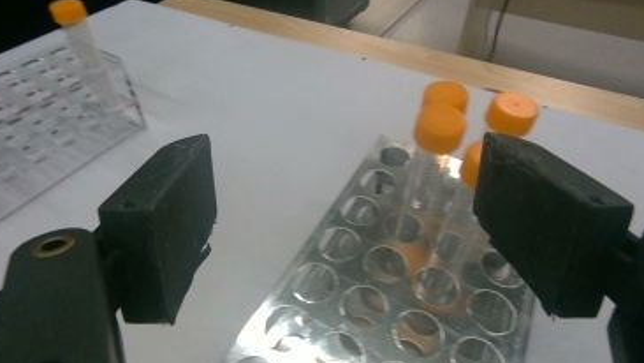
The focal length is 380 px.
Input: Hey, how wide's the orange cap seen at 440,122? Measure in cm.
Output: about 1.8 cm
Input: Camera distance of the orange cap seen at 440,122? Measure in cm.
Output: about 15.9 cm
